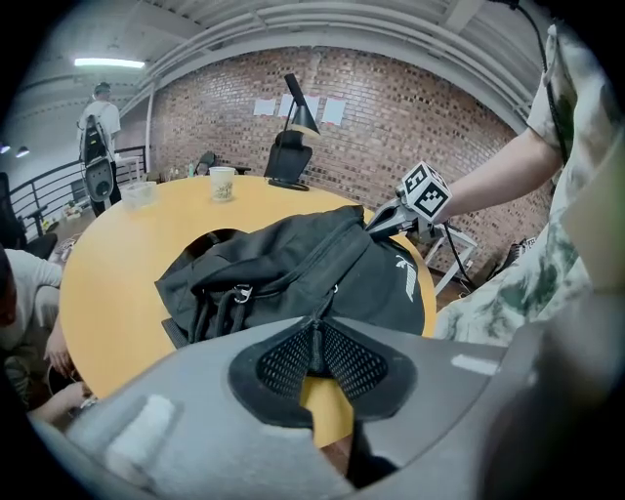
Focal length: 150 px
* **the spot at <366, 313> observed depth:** 0.13m.
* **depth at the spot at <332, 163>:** 1.59m.
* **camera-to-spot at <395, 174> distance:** 1.46m.
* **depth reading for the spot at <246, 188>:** 0.51m.
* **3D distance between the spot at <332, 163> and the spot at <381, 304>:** 1.79m.
